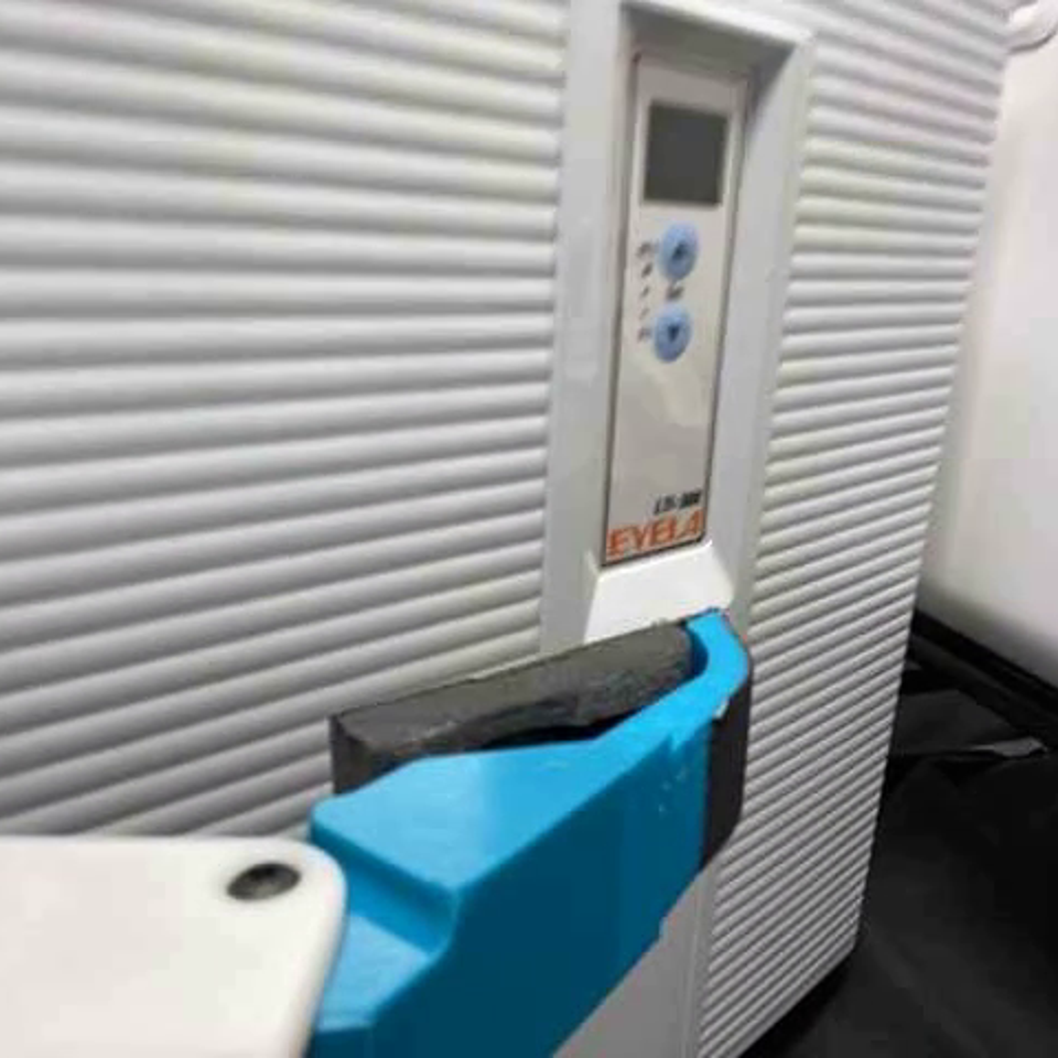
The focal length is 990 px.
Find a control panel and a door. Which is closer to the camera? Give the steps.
Control panel: at (673, 329), depth ≈ 24.0 cm
Door: at (261, 417), depth ≈ 17.6 cm
Compare the depths: 17.6 < 24.0
Answer: door
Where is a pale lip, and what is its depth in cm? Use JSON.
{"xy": [660, 591], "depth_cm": 25.9}
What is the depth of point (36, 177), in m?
0.146
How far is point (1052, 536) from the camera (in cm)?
35.7
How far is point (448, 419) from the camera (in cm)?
20.2
